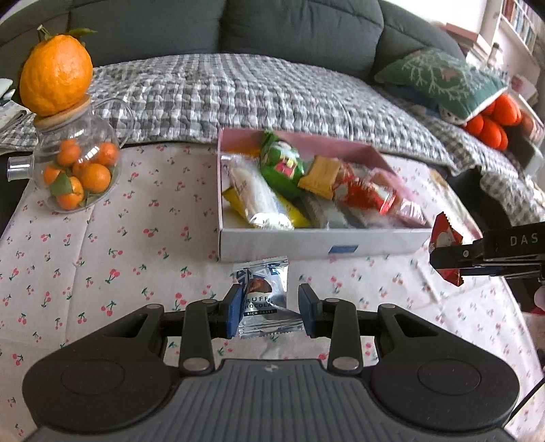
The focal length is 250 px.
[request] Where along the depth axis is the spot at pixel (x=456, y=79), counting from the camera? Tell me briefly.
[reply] Roughly 52 centimeters from the viewpoint.
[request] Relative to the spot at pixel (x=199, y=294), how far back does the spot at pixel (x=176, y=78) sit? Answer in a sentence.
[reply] It's 21 centimeters farther away.
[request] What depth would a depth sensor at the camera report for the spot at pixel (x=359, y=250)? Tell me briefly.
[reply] About 26 centimeters.
